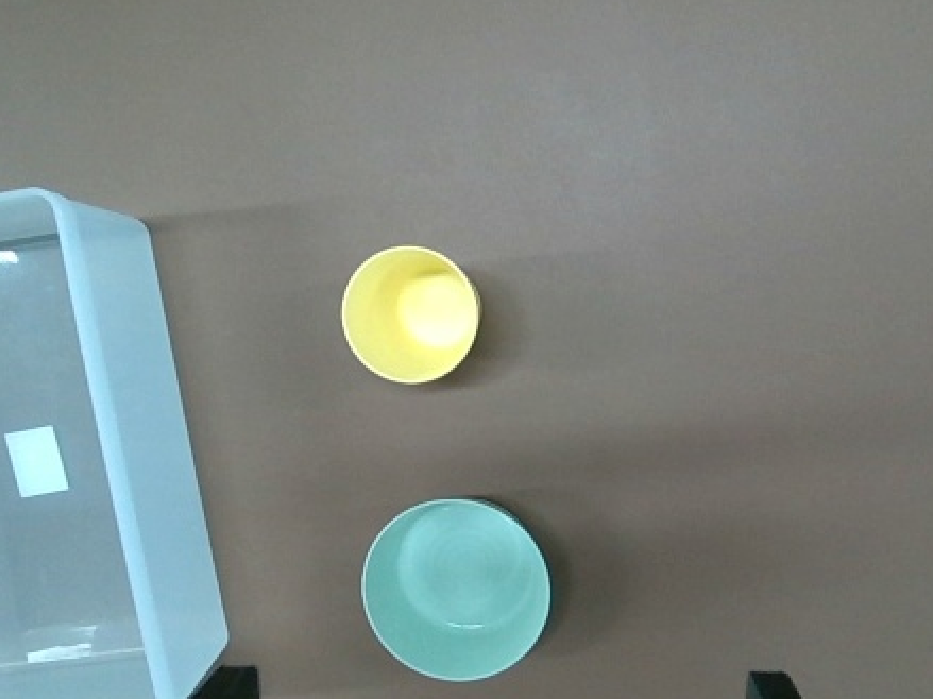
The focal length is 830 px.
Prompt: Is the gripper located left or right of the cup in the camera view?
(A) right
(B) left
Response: (A)

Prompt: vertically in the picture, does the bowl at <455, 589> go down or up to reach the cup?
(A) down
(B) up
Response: (B)

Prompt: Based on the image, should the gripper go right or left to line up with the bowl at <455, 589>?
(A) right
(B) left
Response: (B)

